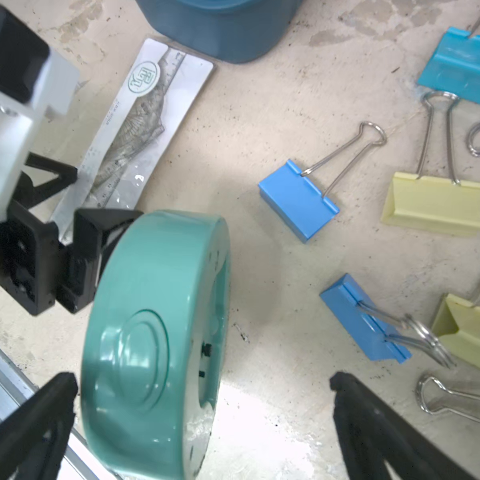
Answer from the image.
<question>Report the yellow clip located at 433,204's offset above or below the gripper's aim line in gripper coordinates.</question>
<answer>up 0.030 meters</answer>
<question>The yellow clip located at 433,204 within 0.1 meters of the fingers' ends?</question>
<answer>no</answer>
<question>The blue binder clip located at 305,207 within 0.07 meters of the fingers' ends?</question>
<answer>no</answer>
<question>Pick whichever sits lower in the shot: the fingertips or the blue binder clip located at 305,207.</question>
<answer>the fingertips</answer>
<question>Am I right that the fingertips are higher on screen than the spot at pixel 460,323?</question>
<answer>no</answer>
